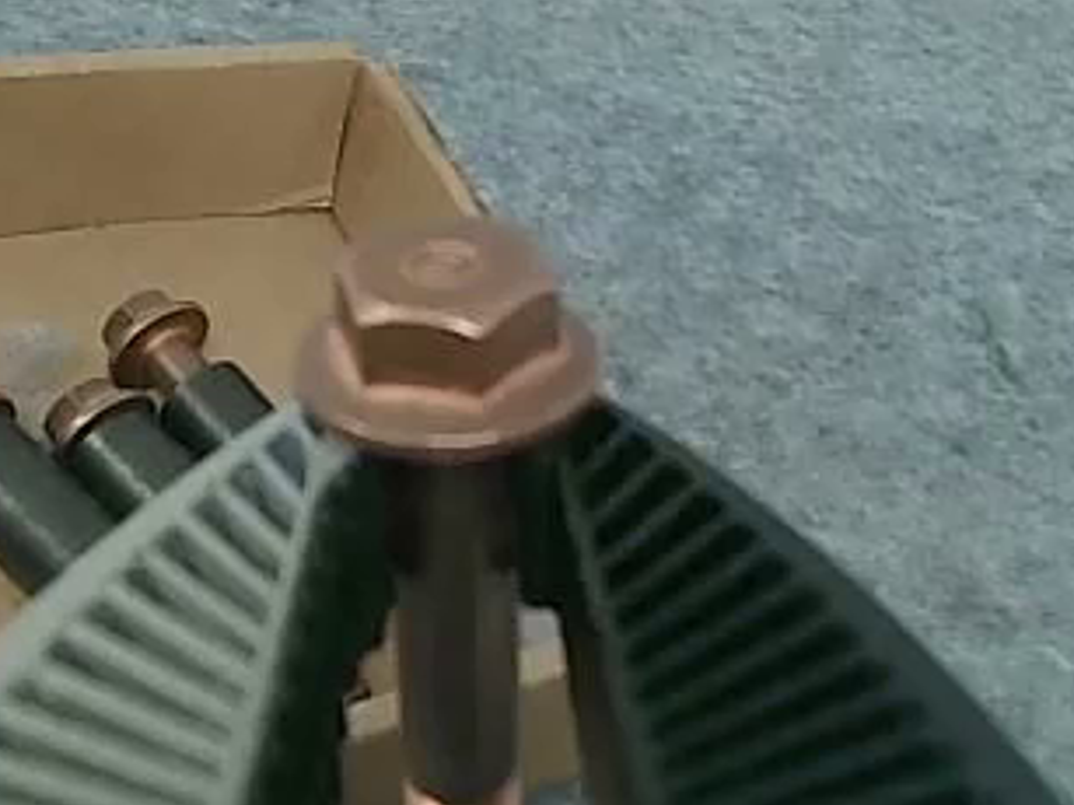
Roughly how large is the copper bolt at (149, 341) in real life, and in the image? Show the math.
True span ≈ 1.9 cm
Edge pixels: (103, 341), (204, 341)
Apparent span = 204 - 103 = 101 px
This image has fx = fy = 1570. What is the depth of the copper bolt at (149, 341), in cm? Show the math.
Depth = focal length · true span / apparent span = 1570 · 1.9 / 101 = 29.5 cm
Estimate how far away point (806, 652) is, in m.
0.093
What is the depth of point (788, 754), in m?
0.087
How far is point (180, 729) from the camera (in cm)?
9.0
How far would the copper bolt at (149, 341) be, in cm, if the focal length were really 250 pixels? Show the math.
Depth = focal length · true span / apparent span = 250 · 1.9 / 101 = 4.7 cm
